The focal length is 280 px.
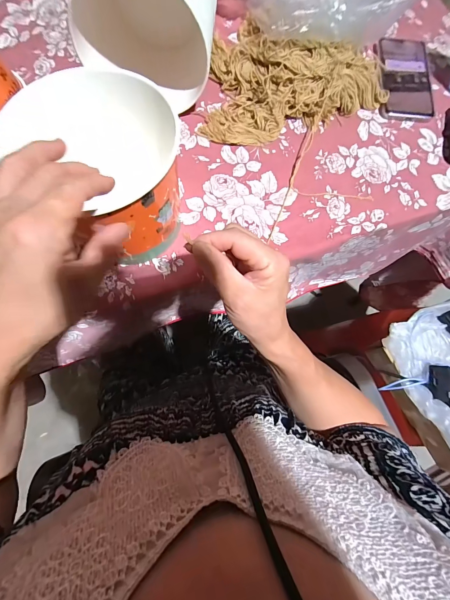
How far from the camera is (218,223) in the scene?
379 millimetres

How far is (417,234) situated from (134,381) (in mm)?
561

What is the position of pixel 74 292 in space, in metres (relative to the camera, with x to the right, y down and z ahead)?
(-0.098, -0.005, 0.183)

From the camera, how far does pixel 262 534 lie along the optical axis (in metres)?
0.17

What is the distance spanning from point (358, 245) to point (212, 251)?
0.30 m

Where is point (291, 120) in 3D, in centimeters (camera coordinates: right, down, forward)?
(10.2, -27.7, 43.4)

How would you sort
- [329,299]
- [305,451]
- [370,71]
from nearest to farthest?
[305,451]
[370,71]
[329,299]

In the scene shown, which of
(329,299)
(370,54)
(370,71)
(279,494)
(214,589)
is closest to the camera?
(214,589)

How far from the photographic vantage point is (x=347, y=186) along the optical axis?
399 mm

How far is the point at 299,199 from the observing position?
39.0cm

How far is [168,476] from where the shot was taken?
0.20 metres

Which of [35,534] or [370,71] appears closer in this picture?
[35,534]

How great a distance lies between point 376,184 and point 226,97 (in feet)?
0.87

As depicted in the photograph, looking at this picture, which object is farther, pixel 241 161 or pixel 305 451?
pixel 241 161

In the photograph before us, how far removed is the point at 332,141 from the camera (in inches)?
16.61

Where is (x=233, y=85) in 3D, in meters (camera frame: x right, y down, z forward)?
(0.014, -0.333, 0.436)

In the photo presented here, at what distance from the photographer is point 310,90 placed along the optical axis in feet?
1.34

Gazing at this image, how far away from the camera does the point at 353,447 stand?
0.28 meters

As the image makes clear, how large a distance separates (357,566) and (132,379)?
46.3 cm

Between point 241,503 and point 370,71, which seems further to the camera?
point 370,71

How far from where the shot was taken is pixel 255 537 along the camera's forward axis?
16.6 centimetres

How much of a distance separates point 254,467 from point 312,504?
0.150 ft

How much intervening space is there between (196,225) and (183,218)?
20mm
